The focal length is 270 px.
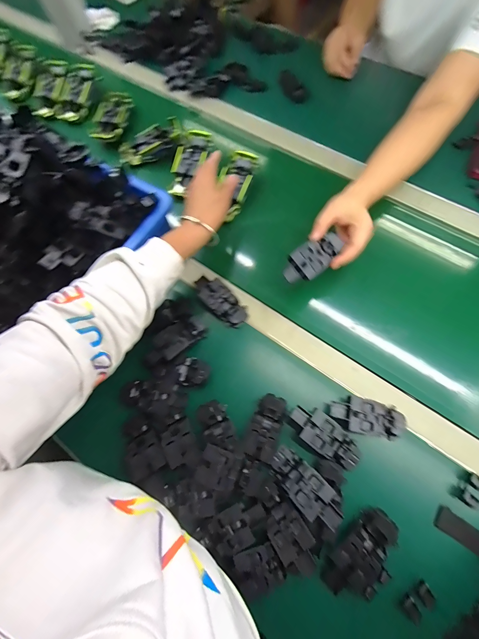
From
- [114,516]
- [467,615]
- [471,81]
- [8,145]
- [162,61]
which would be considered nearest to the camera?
[114,516]

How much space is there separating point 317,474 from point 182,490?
0.170m

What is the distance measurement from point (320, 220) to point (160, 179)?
353 mm

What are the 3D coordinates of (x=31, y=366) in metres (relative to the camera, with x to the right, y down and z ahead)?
(-0.177, 0.040, 0.229)

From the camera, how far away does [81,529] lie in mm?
198

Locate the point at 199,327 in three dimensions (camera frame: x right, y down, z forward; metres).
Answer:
(-0.061, 0.013, 0.414)

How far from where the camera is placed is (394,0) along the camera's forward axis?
22.09 inches

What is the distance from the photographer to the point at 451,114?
17.29 inches

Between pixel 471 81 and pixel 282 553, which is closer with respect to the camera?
pixel 282 553

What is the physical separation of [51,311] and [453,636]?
554mm

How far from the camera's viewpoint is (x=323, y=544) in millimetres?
316

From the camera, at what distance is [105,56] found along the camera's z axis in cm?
68.5

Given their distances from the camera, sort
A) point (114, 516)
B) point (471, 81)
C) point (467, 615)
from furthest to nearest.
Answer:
point (471, 81) > point (467, 615) > point (114, 516)

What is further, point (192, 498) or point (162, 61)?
point (162, 61)

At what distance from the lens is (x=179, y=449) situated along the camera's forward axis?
1.148 ft

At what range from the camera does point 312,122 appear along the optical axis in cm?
64.8

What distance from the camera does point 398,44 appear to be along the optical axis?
58.6 centimetres

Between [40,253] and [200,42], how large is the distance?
2.152ft

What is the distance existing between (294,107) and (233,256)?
39.3cm

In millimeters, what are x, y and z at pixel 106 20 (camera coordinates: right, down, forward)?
(-380, -857, 770)

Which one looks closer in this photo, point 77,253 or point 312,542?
point 312,542

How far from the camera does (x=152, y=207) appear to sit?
41.1 cm

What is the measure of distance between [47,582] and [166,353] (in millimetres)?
258
